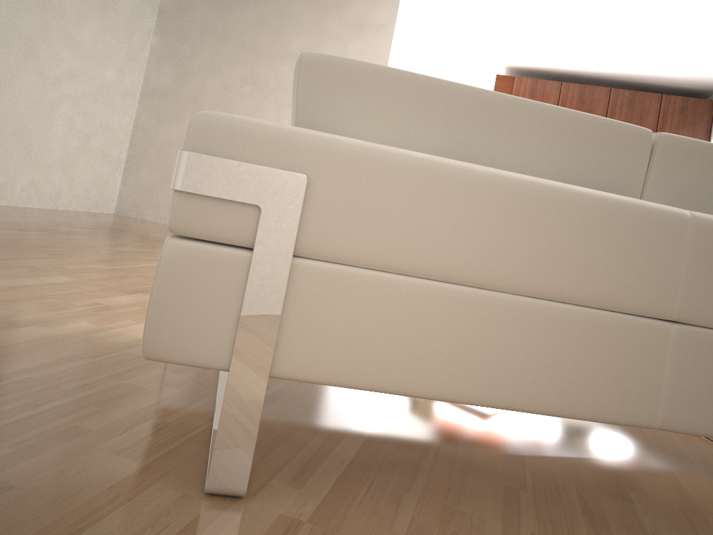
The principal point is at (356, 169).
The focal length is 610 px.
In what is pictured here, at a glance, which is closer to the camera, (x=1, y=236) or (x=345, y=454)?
(x=345, y=454)

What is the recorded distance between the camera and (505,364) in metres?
1.01

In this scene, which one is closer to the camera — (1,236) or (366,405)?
(366,405)

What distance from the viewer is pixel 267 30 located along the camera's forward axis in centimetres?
593

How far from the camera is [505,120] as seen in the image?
1171 millimetres

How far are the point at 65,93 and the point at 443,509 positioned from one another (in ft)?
16.8

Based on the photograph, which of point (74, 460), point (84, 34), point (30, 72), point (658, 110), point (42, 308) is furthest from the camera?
point (658, 110)

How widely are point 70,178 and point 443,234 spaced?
5206 millimetres

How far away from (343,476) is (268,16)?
5.35 meters

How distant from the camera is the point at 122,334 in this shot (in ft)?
5.66

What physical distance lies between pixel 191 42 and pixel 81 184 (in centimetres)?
174

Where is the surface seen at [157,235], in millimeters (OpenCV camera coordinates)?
(-1538, 508, 4702)

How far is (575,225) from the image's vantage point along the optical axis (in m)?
1.04

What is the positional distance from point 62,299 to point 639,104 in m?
7.52

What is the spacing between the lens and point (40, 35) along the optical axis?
4.86 meters

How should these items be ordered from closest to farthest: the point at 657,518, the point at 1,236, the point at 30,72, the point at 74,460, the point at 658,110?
the point at 74,460
the point at 657,518
the point at 1,236
the point at 30,72
the point at 658,110

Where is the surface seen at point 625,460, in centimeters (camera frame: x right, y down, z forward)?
(64, 69, 145)

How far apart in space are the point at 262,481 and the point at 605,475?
79cm

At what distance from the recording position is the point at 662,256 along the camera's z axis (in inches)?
42.1

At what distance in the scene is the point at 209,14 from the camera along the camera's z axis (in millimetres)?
6111

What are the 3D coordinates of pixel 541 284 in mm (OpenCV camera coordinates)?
(312, 193, 1028)

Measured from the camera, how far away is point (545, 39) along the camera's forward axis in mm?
6949
